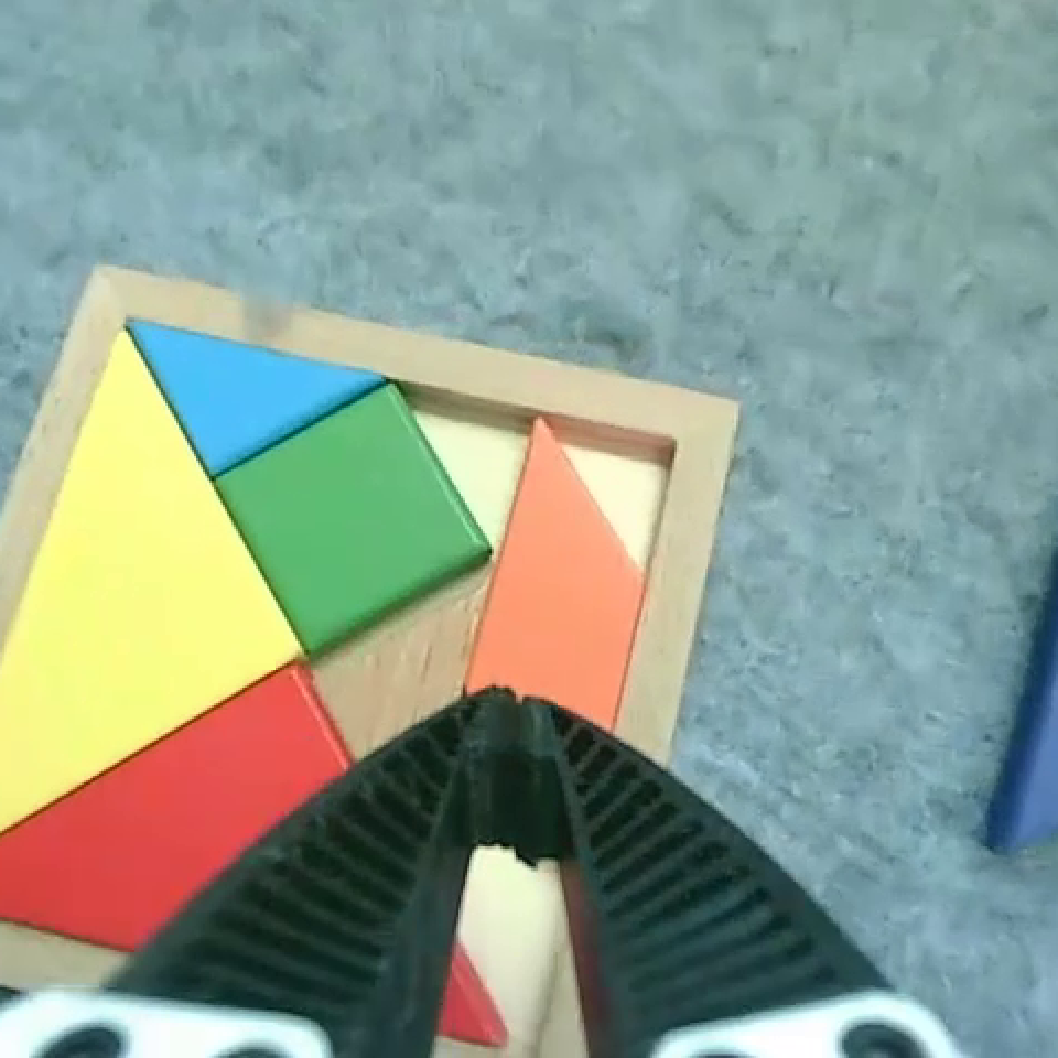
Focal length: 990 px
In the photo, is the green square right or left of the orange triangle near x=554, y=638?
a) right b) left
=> b
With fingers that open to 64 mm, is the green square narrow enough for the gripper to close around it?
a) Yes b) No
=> a
